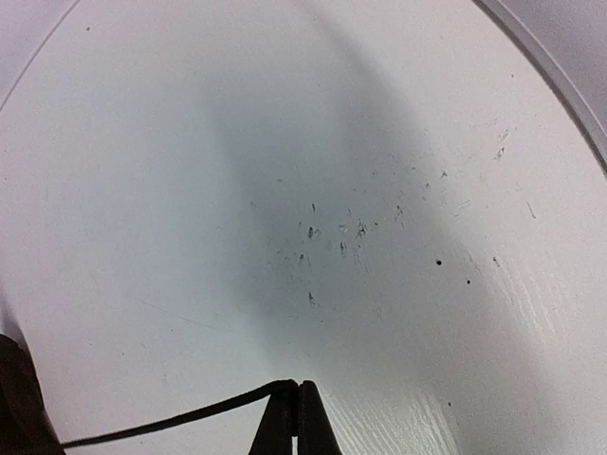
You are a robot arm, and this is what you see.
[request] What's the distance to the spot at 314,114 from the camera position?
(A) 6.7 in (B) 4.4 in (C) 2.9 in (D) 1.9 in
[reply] (A) 6.7 in
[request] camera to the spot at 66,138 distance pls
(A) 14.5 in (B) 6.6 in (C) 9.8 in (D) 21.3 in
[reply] (C) 9.8 in
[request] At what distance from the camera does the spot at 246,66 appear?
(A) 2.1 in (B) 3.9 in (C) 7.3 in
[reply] (C) 7.3 in
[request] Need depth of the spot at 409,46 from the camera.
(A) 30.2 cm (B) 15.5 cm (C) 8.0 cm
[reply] (B) 15.5 cm
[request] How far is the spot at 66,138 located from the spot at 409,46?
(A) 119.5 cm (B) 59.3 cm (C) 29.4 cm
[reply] (C) 29.4 cm
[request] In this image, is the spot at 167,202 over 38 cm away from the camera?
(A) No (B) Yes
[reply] (A) No
